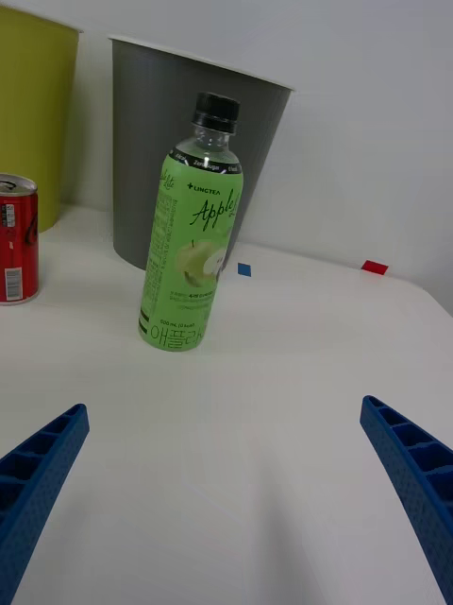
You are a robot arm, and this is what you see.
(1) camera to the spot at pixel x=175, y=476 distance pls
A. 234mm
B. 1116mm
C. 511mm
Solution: A. 234mm
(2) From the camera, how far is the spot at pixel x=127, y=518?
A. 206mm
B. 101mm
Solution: A. 206mm
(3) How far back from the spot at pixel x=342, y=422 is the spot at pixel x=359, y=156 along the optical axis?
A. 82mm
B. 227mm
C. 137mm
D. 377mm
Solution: B. 227mm
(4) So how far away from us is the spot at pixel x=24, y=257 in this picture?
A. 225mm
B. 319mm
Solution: B. 319mm
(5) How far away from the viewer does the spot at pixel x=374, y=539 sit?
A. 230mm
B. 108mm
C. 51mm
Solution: A. 230mm
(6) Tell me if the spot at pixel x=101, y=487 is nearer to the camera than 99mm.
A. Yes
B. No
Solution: B. No
